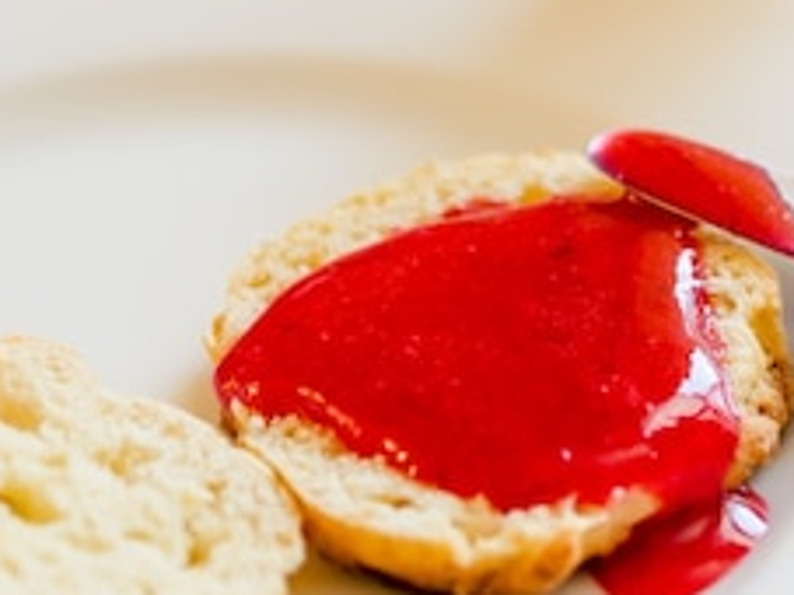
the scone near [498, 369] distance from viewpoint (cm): 58.2
